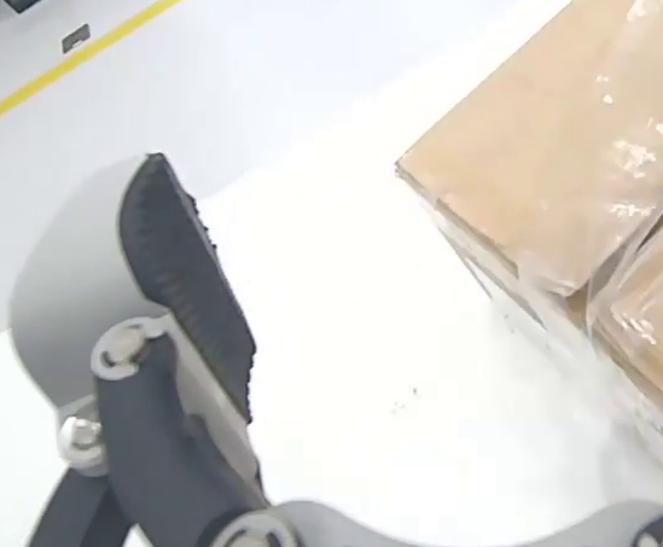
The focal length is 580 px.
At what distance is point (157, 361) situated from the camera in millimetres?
87

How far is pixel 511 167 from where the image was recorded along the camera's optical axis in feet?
0.808

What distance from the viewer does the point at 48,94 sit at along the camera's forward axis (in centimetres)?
212.9

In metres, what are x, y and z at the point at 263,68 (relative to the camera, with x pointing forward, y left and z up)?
(1.686, 0.202, 0.590)

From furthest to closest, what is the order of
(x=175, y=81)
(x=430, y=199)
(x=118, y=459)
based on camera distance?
(x=175, y=81) → (x=430, y=199) → (x=118, y=459)

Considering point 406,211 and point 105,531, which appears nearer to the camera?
point 105,531

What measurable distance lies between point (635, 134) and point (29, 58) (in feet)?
8.463

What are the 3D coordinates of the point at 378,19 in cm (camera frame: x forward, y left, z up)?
(156.6, -11.8, 71.2)

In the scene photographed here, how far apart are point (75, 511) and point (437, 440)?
318 millimetres

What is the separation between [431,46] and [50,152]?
1227 millimetres

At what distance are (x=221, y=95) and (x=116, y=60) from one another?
57.9 centimetres

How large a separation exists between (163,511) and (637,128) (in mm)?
230

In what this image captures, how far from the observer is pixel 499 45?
19.48 inches

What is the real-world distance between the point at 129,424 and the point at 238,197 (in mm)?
492

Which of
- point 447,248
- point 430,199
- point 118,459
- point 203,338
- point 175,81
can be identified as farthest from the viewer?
point 175,81

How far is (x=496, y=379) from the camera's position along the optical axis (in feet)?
1.230

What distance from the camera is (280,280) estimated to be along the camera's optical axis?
19.59 inches

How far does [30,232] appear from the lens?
5.820ft

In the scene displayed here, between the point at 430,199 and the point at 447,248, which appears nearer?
the point at 430,199

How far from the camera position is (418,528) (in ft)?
1.196

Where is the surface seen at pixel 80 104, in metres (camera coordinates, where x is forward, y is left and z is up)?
(2.008, 0.805, 0.549)

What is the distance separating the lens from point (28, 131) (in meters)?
2.059

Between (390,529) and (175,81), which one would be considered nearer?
(390,529)
